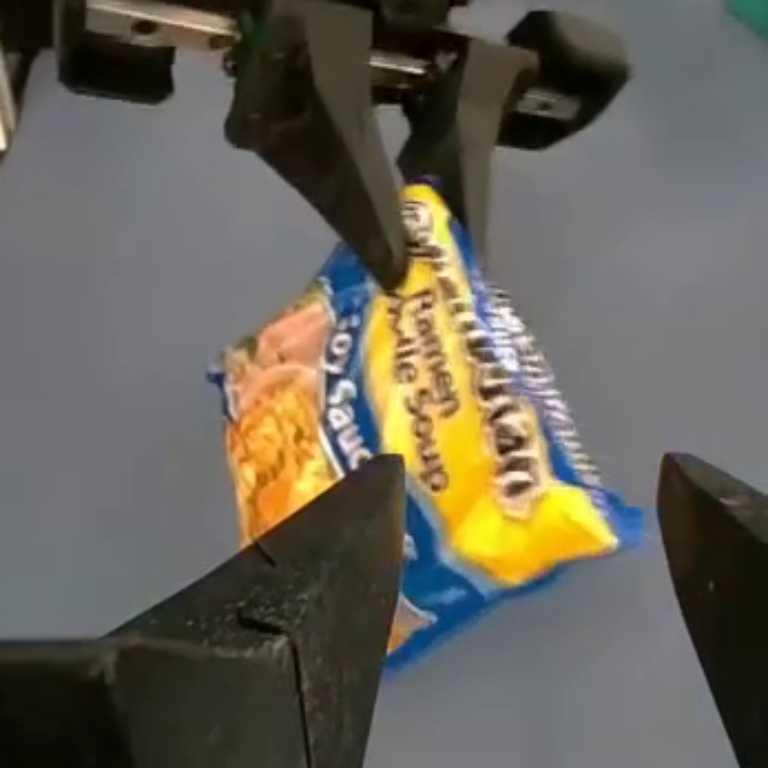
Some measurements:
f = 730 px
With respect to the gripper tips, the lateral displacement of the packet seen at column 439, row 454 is 0.021 m to the left.
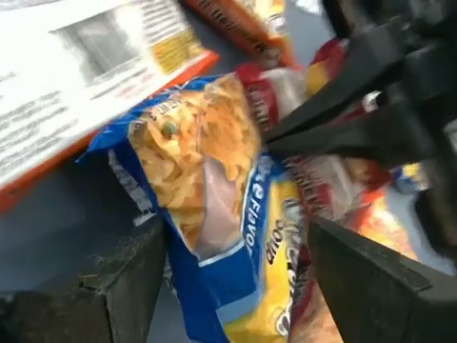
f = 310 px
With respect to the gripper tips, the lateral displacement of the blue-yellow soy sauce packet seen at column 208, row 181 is 0.011 m to the left.
